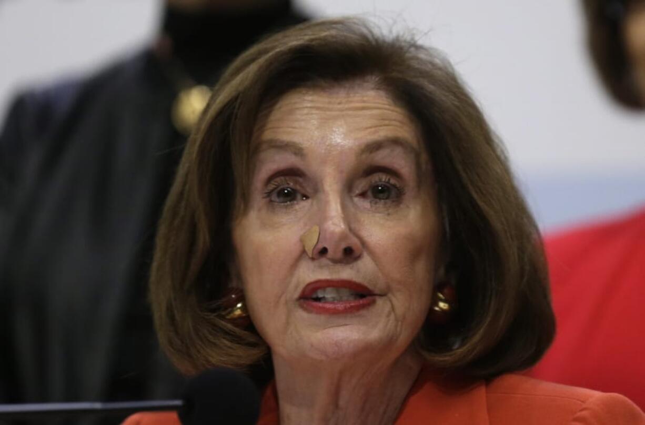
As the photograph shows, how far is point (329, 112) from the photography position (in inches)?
202

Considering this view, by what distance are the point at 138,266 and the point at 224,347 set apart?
211 cm

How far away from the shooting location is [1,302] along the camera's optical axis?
7.72 meters

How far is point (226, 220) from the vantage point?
5363mm

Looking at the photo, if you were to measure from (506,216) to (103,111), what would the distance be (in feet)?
9.85

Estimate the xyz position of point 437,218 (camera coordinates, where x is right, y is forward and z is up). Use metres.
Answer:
(0.22, 5.22, -0.01)

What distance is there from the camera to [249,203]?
5223 millimetres

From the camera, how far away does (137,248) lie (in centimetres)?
732

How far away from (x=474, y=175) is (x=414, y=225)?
0.16 m

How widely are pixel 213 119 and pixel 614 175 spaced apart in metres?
2.78

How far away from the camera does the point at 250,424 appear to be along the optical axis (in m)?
4.29

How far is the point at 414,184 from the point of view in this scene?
5.15 m

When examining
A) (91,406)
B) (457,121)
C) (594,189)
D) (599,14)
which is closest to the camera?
(91,406)

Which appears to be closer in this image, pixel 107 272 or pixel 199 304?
pixel 199 304

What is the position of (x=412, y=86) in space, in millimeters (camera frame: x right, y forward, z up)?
(173, 5266, 242)

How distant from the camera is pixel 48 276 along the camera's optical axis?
7.61 metres

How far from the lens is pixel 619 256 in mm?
6621

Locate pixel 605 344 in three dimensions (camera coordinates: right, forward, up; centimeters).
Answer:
(64, 619, -30)

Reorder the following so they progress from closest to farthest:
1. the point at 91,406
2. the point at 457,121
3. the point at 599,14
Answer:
1. the point at 91,406
2. the point at 457,121
3. the point at 599,14

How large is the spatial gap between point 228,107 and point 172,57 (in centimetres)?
291

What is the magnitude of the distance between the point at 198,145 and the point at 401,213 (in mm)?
460

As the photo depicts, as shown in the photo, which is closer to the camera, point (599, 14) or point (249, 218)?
point (249, 218)

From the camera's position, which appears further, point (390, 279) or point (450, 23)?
point (450, 23)
